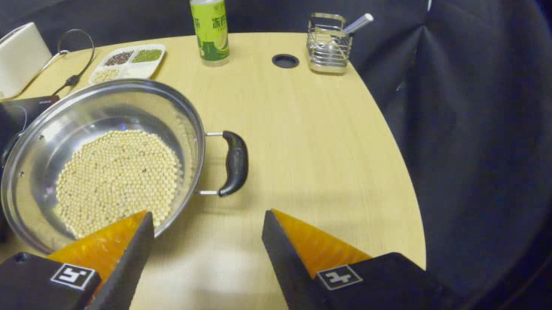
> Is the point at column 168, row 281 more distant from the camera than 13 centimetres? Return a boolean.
true
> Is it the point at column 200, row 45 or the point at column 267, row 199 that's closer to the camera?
point at column 267, row 199
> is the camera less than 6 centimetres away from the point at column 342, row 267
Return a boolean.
false
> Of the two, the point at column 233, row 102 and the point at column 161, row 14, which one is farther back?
point at column 161, row 14
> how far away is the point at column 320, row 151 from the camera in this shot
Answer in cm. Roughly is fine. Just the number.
32
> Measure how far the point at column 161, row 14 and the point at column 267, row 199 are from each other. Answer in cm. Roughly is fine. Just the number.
65
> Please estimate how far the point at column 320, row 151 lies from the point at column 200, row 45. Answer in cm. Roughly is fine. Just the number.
31
